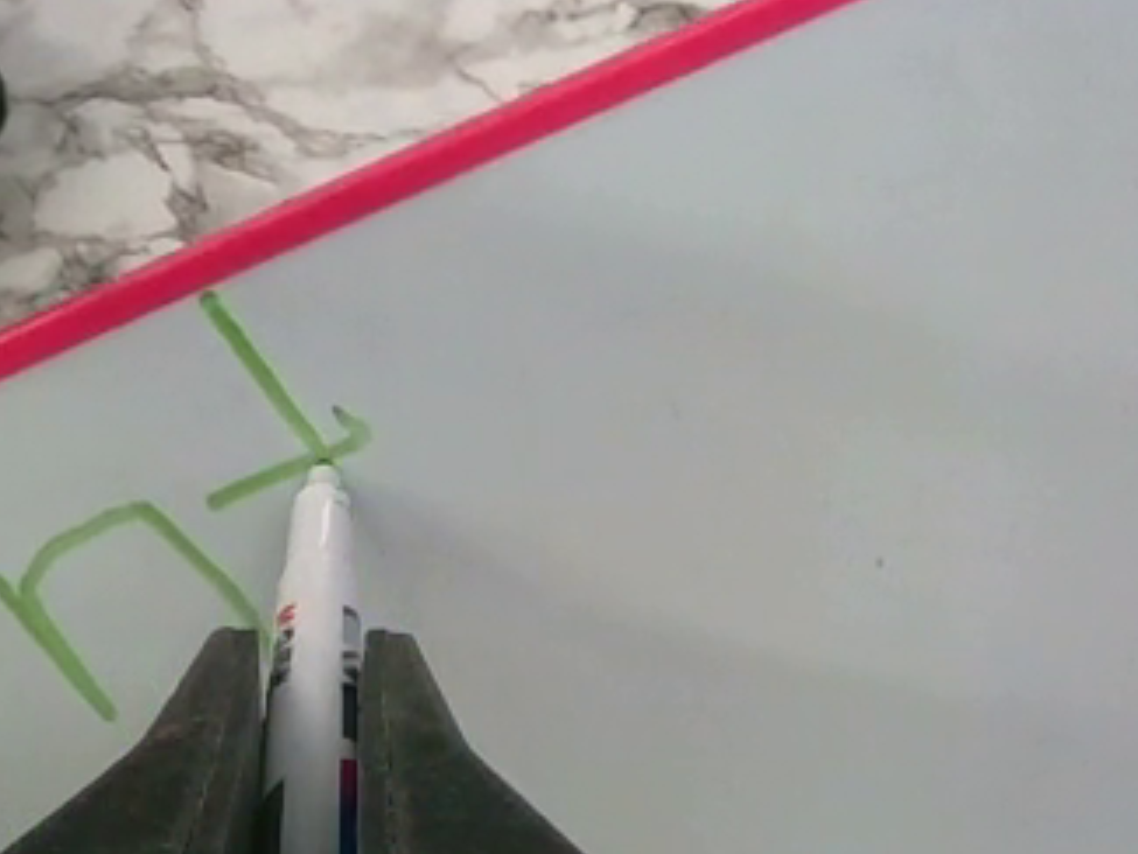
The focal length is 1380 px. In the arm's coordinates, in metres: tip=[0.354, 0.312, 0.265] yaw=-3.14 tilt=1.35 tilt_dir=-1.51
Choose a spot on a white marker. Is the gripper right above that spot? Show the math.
White marker: at (309, 558)
Going straight down, the gripper lands at: (324, 669)
Error right in the picture: about -0.005 m
Error up in the picture: about 0.018 m
Picture right, in the arm's axes = (cos(yaw), sin(yaw)) = (cos(-3.14), sin(-3.14)) = (-1.000, -0.002)
Picture up, in the arm's axes = (-sin(yaw), cos(yaw)) = (0.002, -1.000)
Move = error right * picture right + error up * picture up = -0.005 * (-1.000, -0.002) + 0.018 * (0.002, -1.000) = (0.005, -0.018) m
Target = tip + move = (0.354, 0.312) + (0.005, -0.018) = (0.359, 0.294) m
Length of the move = sqrt(0.005^2 + (-0.018)^2) = 0.019 m
Lined up (within 0.02 m)? 0.019 < 0.02, so yes
